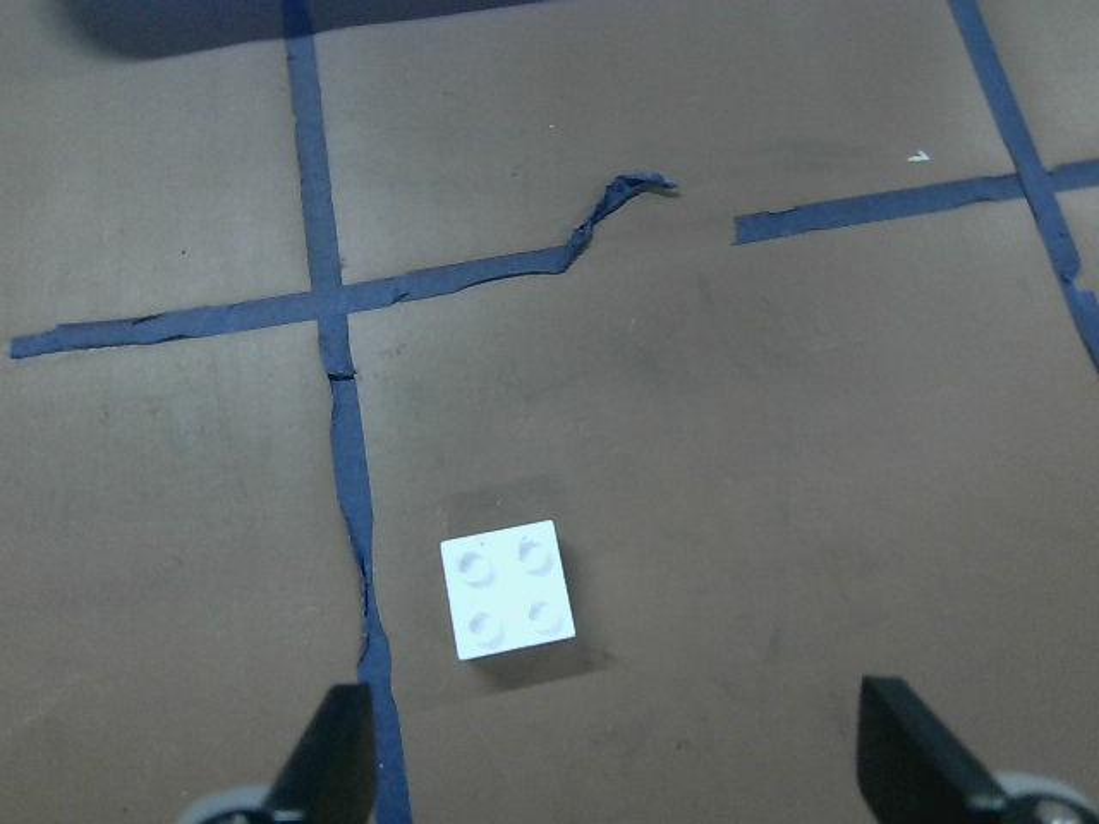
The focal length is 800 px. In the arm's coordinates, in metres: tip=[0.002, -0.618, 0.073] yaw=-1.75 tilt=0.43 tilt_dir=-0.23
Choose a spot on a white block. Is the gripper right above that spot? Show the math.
White block: at (505, 575)
Where the gripper would land: (592, 692)
Offset right in the image ~ -0.024 m
Offset up in the image ~ 0.030 m
Image right, in the arm's axes = (cos(yaw), sin(yaw)) = (cos(-1.75), sin(-1.75)) = (-0.178, -0.984)
Image up, in the arm's axes = (-sin(yaw), cos(yaw)) = (0.984, -0.178)
Move = offset right * image right + offset up * image up = -0.024 * (-0.178, -0.984) + 0.030 * (0.984, -0.178) = (0.034, 0.018) m
New position = tip + move = (0.002, -0.618) + (0.034, 0.018) = (0.036, -0.600) m
Length of the move = sqrt(0.034**2 + 0.018**2) = 0.038 m
Lined up (within 0.02 m)? 0.038 >= 0.02, so no
